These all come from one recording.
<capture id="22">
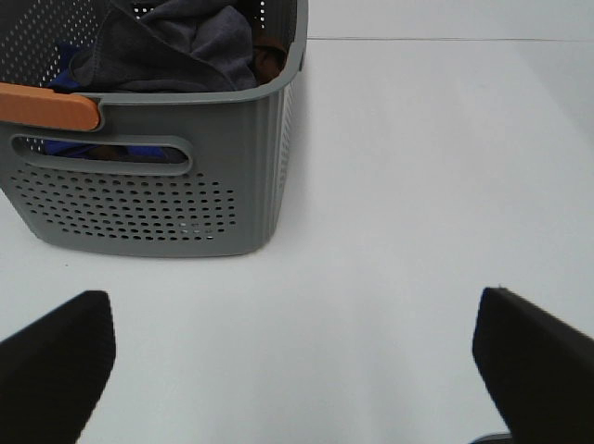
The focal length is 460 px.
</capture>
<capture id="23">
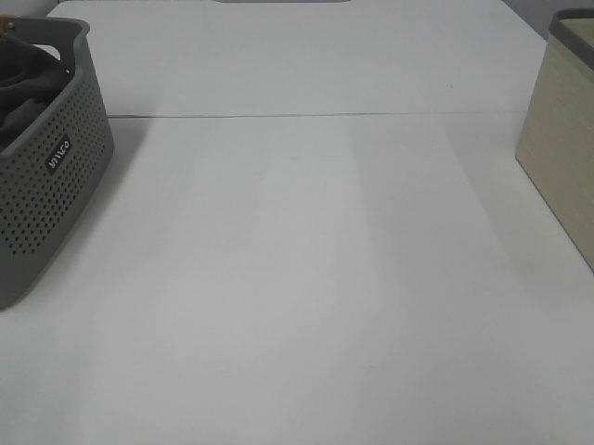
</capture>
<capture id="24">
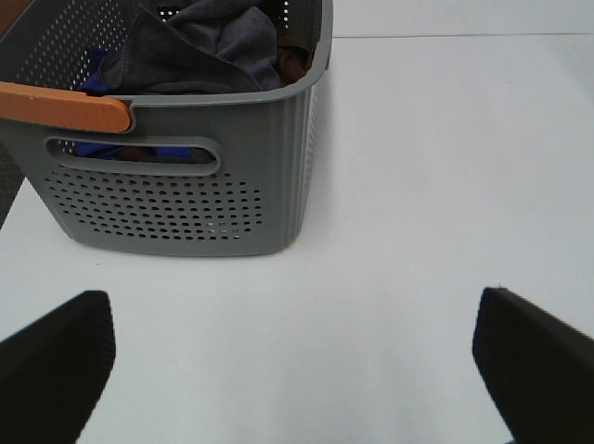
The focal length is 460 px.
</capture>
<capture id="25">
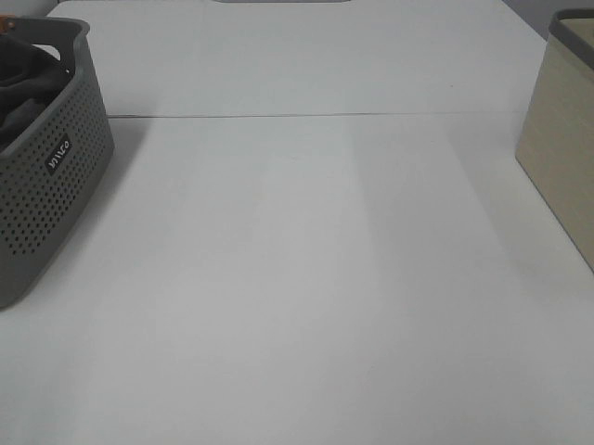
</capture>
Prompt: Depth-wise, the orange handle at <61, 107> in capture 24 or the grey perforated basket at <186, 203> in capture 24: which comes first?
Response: orange handle

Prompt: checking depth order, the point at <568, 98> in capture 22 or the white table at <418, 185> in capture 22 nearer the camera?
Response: white table at <418, 185> in capture 22

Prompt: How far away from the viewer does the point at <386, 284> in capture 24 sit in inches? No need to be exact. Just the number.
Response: 16

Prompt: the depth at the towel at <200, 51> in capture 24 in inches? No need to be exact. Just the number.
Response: 17

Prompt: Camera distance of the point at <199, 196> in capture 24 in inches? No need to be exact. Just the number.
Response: 14

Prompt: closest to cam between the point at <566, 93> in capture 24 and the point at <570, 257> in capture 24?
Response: point at <570, 257> in capture 24

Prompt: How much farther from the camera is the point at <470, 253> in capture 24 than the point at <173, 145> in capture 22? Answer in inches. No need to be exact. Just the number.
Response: 5

